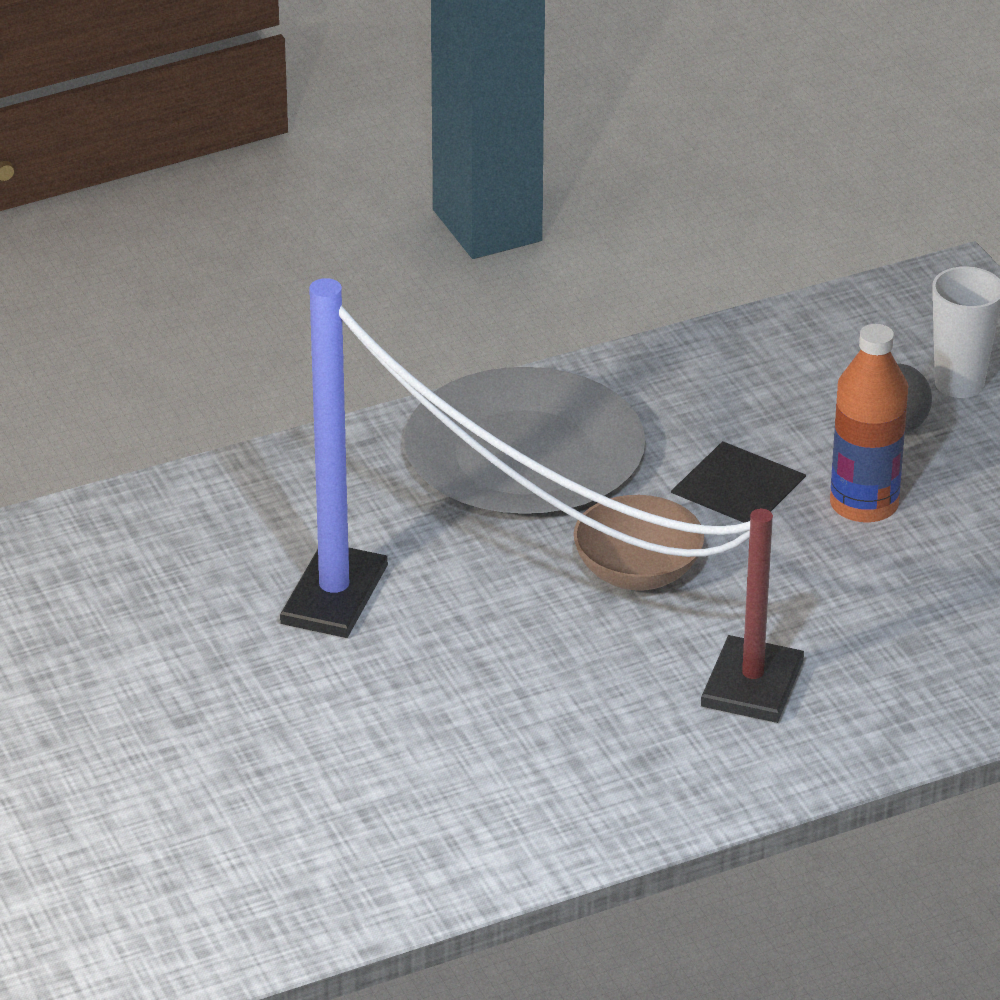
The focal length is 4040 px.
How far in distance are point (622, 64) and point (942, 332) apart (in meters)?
2.104

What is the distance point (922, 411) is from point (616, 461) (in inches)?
11.44

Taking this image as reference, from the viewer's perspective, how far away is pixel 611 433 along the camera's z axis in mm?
3781

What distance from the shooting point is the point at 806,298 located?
3.972 m

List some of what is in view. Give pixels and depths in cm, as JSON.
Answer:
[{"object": "plate", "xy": [536, 426], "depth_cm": 380.1}, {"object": "tile", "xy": [737, 482], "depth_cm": 373.7}]

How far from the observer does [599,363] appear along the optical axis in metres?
3.886

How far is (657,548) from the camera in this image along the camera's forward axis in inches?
136.00

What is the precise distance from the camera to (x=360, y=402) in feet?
17.057

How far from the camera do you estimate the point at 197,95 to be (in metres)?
5.569

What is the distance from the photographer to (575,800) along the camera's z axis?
340.0 cm

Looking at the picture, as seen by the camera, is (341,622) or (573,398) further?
(573,398)

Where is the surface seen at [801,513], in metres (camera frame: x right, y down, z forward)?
(0.277, 0.012, 3.705)

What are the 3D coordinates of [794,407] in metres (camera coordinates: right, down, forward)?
(0.280, -0.088, 3.832)

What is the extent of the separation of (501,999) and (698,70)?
74.44 inches

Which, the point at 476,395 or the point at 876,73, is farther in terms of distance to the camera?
the point at 876,73

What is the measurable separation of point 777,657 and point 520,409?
0.434 metres

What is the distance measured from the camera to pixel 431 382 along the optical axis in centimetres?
523.3

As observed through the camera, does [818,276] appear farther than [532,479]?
Yes
